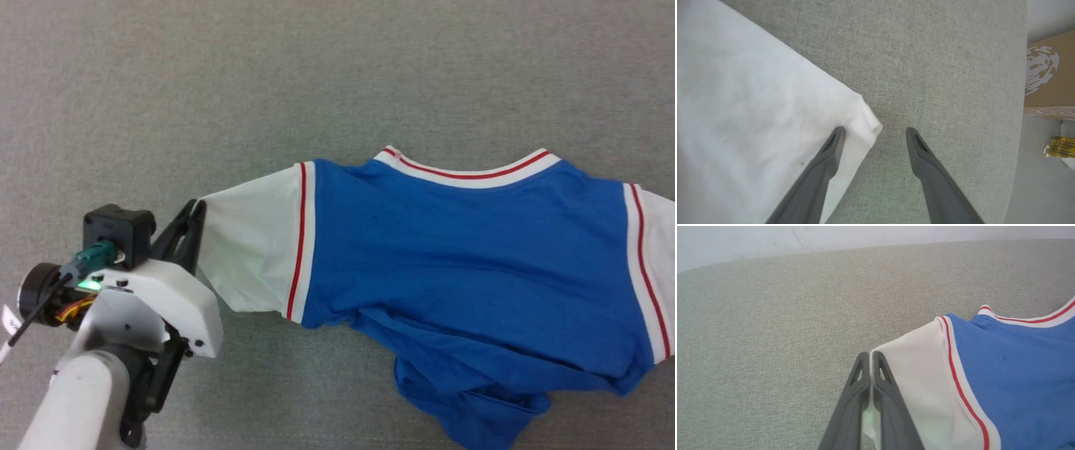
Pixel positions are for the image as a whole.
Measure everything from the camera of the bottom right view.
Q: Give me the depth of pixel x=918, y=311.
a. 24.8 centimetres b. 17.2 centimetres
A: a.
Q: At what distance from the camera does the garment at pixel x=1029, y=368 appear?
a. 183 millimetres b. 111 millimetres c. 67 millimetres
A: a.
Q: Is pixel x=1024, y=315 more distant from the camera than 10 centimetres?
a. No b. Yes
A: b.
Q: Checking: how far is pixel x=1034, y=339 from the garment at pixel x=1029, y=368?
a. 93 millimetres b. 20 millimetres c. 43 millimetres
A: c.
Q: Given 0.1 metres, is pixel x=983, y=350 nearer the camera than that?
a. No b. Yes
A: a.
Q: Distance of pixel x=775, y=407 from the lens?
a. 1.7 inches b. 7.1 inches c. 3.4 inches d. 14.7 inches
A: b.
